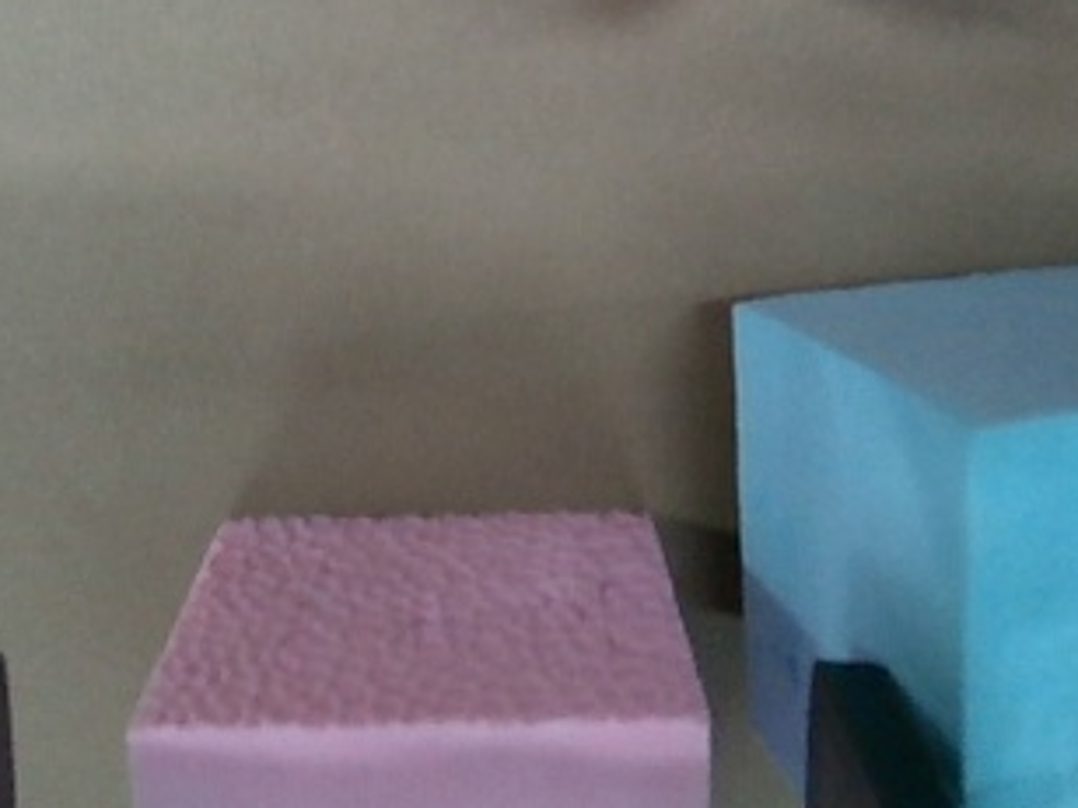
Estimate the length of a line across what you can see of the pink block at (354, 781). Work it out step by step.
Physical span ≈ 5.6 cm
Endpoints: (134, 781), (705, 781)
Apparent span = 705 − 134 = 571 px
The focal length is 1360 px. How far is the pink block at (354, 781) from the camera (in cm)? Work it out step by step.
Depth = focal length × physical span ÷ apparent span = 1360 × 5.6 ÷ 571 = 13.3 cm
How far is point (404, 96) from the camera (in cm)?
17.9
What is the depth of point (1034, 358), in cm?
14.3
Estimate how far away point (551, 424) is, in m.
0.186
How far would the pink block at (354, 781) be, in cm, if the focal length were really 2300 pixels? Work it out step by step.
Depth = focal length × physical span ÷ apparent span = 2300 × 5.6 ÷ 571 = 22.6 cm
